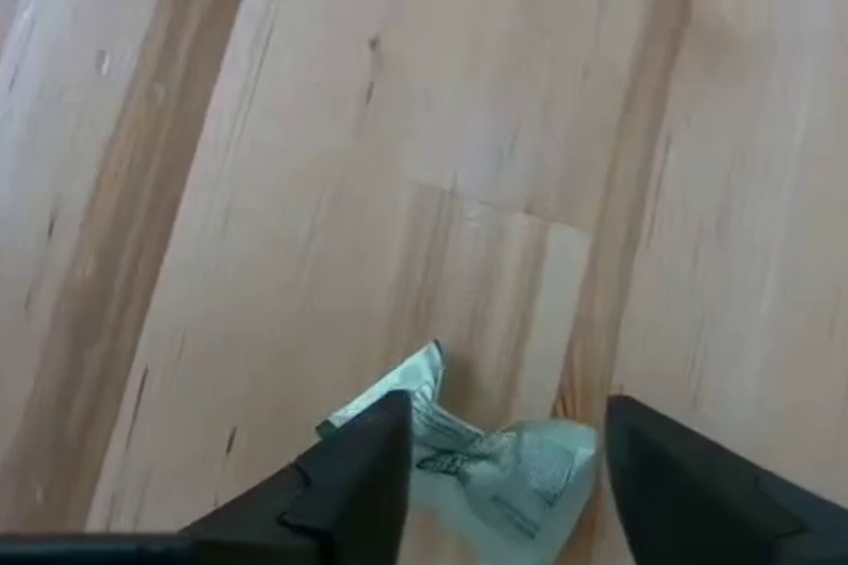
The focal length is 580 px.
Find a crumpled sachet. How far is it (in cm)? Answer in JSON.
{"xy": [504, 478], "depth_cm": 11.8}
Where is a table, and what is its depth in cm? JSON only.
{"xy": [783, 212], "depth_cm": 14.1}
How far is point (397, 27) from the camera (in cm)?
13.5
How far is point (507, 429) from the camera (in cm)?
12.6
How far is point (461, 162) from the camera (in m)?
0.13
